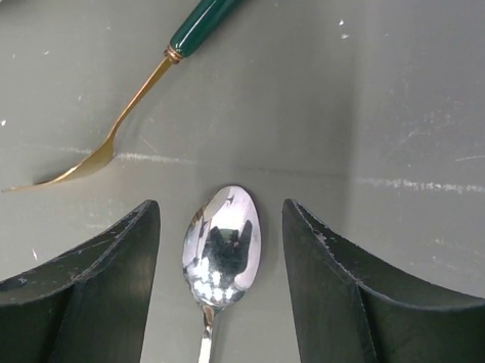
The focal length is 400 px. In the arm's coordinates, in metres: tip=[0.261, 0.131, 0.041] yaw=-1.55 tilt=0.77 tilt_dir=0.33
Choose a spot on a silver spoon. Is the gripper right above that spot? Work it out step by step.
Silver spoon: pixel (222, 237)
Where the gripper would land: (238, 191)
Gap right in the image ≈ -0.005 m
Gap up in the image ≈ -0.020 m
Image right, in the arm's axes = (cos(yaw), sin(yaw)) = (cos(-1.55), sin(-1.55)) = (0.021, -1.000)
Image up, in the arm's axes = (-sin(yaw), cos(yaw)) = (1.000, 0.021)
Move = gap right × image right + gap up × image up = -0.005 × (0.021, -1.000) + (-0.020) × (1.000, 0.021) = (-0.020, 0.005) m
Goal = tip + move = (0.261, 0.131) + (-0.020, 0.005) = (0.241, 0.136) m
Distance to move = √((-0.020)² + 0.005²) = 0.021 m
Lined up (within 0.02 m)? 0.021 ≥ 0.02, so no
